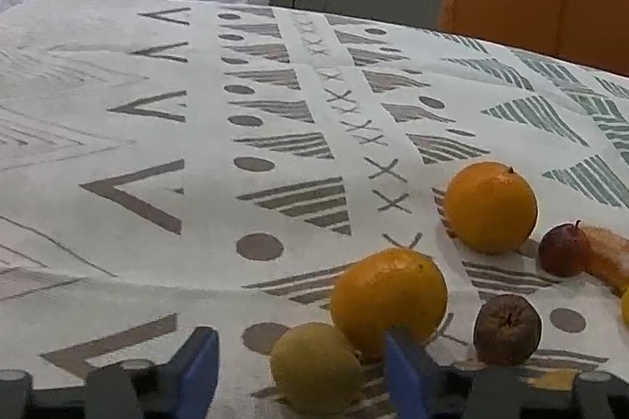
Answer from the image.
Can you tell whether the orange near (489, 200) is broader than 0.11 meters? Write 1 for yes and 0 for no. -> 0
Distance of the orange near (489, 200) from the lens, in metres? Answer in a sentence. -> The distance from the camera to the orange near (489, 200) is 0.239 meters.
